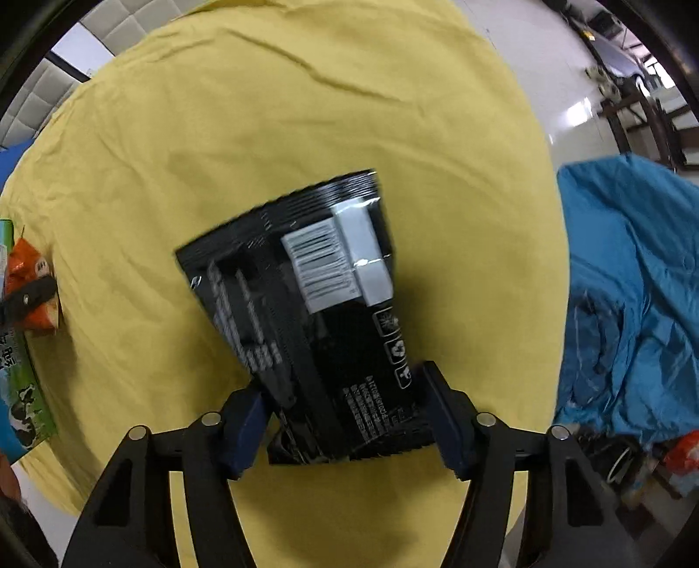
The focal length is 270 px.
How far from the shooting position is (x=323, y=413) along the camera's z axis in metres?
0.09

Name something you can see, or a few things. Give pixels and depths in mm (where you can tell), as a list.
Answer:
- orange packet [31, 266]
- black snack packet [315, 315]: 81 mm

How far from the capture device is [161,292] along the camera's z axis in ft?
0.34

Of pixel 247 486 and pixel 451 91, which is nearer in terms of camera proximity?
pixel 451 91

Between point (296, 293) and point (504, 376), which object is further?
point (504, 376)

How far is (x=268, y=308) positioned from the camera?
79mm

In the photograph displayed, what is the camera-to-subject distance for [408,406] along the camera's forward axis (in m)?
0.09

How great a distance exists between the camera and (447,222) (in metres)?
0.09

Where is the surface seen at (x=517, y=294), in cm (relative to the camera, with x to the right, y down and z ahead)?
(7.2, -0.2, 9.7)

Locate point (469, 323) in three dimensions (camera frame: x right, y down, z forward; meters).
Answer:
(0.048, 0.010, 0.098)

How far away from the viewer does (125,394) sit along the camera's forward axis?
4.51 inches

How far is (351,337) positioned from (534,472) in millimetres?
76

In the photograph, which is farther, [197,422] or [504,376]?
[504,376]

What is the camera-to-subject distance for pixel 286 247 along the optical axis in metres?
0.07

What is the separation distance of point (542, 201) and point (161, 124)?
0.18 meters

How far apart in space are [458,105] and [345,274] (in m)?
0.09

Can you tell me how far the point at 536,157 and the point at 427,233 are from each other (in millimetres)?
72

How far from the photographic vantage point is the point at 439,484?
4.51 inches
